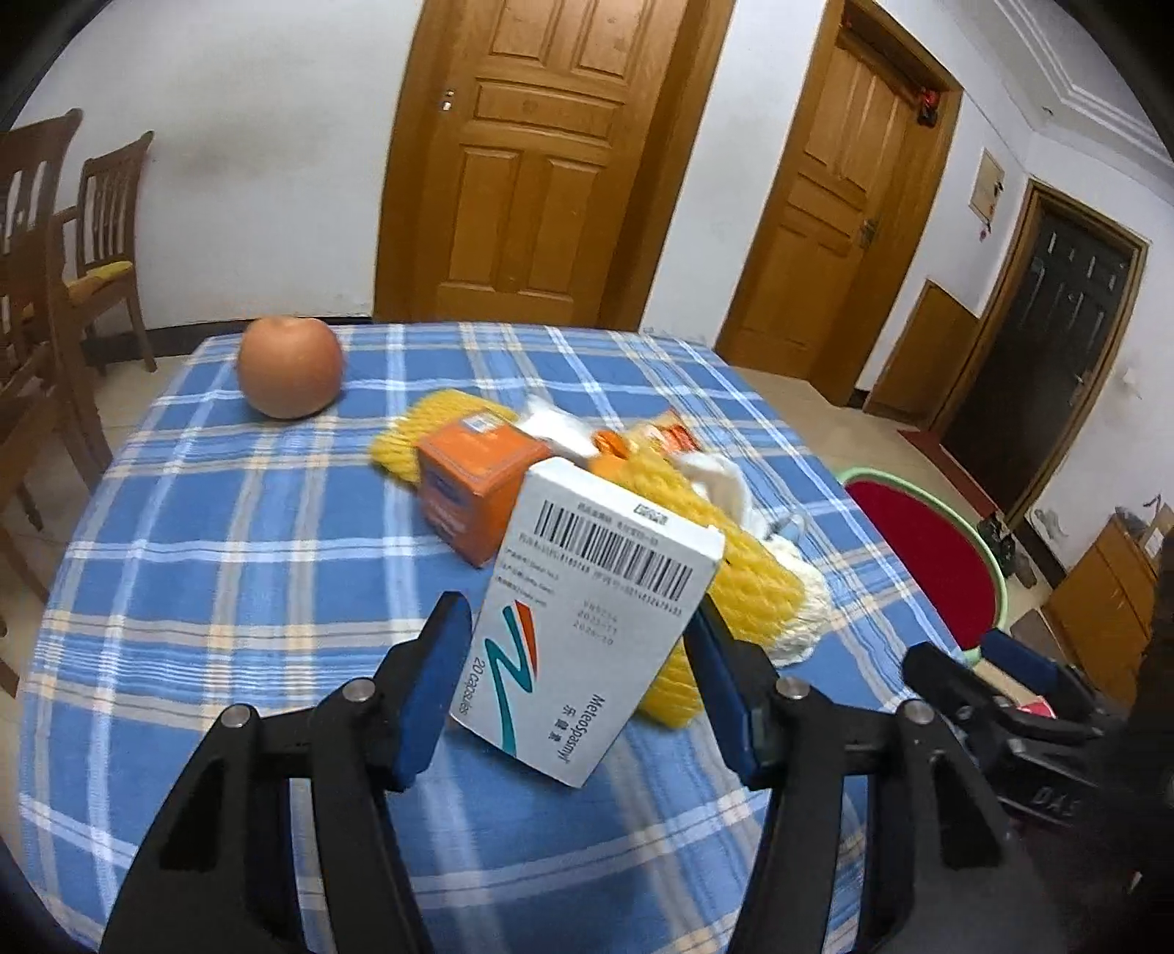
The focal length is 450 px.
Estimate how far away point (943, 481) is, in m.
1.870
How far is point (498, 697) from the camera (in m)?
0.118
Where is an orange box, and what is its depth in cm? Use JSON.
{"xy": [475, 461], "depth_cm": 18.0}
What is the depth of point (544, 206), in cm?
144.6
